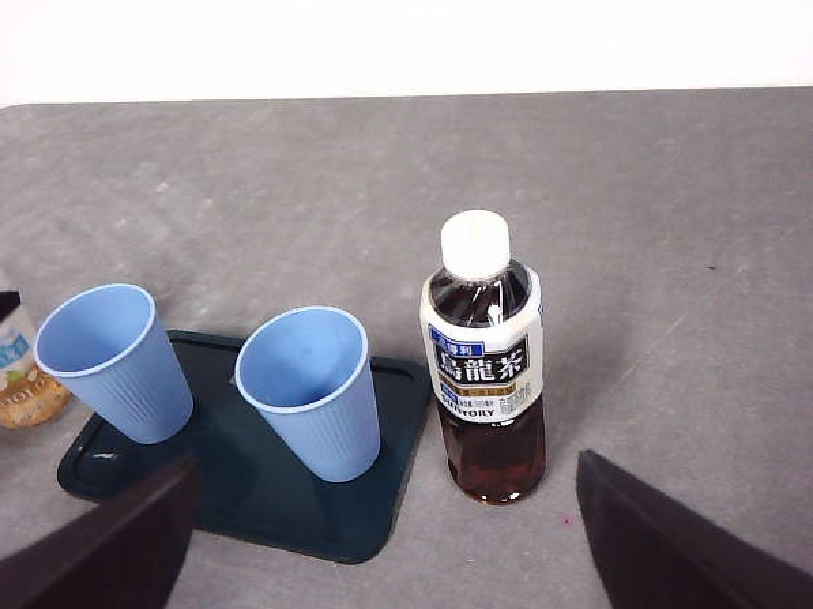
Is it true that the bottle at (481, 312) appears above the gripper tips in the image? Yes.
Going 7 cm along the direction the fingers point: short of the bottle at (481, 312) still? Yes.
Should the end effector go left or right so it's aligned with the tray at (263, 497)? Looks like left.
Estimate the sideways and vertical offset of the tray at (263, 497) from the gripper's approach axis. You'd move 9 cm to the left and 20 cm down.
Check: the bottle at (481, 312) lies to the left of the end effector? No.
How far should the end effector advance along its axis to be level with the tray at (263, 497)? That'd be 25 cm.
